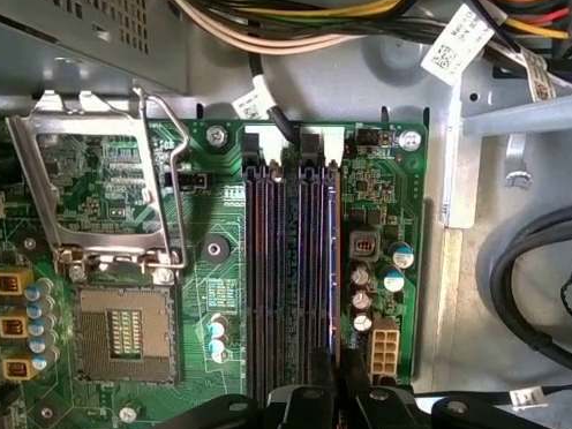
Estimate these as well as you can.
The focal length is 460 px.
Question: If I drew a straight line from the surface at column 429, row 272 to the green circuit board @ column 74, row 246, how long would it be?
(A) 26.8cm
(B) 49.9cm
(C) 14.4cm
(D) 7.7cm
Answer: C

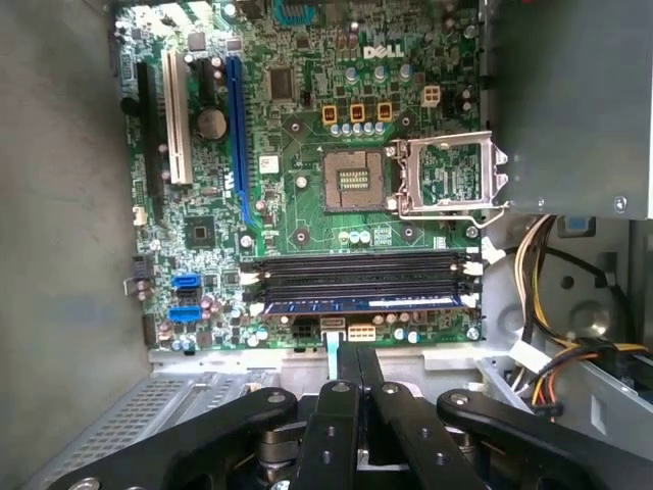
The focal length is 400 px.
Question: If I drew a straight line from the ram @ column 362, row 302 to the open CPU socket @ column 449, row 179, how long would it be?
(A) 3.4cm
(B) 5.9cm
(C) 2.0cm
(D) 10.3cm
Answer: D

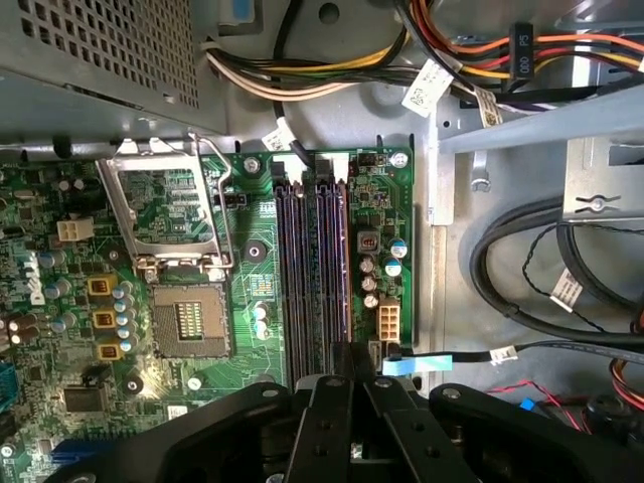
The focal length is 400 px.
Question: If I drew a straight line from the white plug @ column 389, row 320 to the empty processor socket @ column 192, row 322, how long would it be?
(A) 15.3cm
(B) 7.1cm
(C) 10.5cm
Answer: C

